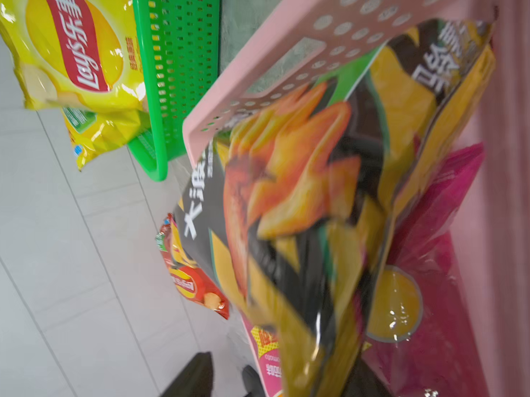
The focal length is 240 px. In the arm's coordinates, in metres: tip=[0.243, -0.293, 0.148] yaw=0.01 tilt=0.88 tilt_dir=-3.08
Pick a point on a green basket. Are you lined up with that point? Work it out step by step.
Green basket: at (178, 25)
Spot straight below the gripper: (419, 239)
Gap right in the image ≈ -0.230 m
Gap up in the image ≈ 0.134 m
Image right, in the arm's axes = (cos(yaw), sin(yaw)) = (cos(0.01), sin(0.01)) = (1.000, 0.010)
Image up, in the arm's axes = (-sin(yaw), cos(yaw)) = (-0.010, 1.000)
Move = gap right × image right + gap up × image up = -0.230 × (1.000, 0.010) + 0.134 × (-0.010, 1.000) = (-0.231, 0.132) m
New position = tip + move = (0.243, -0.293) + (-0.231, 0.132) = (0.012, -0.161) m
Distance to move = √((-0.231)² + 0.132²) = 0.266 m
Lined up (within 0.02 m)? 0.266 ≥ 0.02, so no
